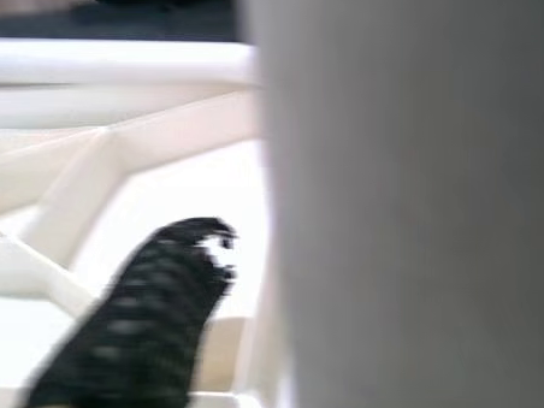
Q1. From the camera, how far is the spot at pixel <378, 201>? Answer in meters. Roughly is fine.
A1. 0.08

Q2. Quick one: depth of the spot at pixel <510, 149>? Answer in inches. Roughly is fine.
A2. 3

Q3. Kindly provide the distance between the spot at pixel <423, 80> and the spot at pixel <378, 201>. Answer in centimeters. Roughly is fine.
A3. 2

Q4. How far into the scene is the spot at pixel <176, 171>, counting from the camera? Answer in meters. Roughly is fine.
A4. 0.26

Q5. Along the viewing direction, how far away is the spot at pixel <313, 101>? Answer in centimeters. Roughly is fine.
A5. 8

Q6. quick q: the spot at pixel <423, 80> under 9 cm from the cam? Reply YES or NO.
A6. YES

